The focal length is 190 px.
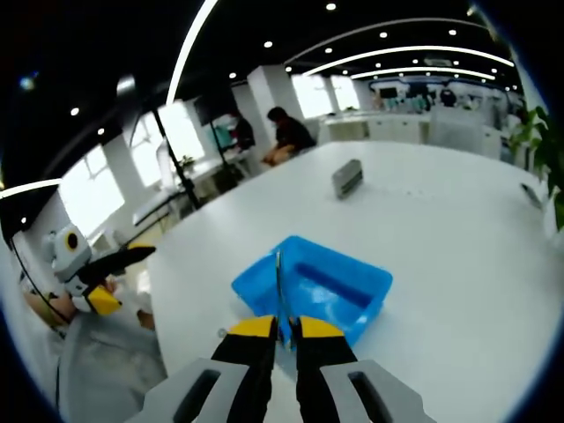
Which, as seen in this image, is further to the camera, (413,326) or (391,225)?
(391,225)

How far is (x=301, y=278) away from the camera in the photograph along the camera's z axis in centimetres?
27.4

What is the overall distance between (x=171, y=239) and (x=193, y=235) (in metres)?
0.13

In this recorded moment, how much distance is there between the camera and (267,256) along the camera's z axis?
0.857ft

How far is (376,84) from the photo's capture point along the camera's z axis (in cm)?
370.6

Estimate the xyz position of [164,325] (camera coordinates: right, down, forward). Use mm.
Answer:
(-223, 186, 254)

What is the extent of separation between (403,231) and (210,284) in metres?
0.37

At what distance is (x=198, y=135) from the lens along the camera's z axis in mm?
3431

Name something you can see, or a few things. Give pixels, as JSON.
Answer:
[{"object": "tweezers", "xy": [278, 282]}]

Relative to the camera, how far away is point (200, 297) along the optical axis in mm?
300

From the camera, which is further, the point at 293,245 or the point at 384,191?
the point at 384,191

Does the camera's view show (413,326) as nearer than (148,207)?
Yes

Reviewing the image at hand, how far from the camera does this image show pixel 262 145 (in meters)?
4.12

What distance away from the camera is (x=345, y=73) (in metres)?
4.32

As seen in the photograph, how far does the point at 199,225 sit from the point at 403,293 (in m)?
0.60

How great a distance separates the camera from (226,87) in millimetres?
1333

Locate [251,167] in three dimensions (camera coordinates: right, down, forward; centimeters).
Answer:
(-42.8, -73.6, 230.3)

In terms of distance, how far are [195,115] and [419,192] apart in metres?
4.34
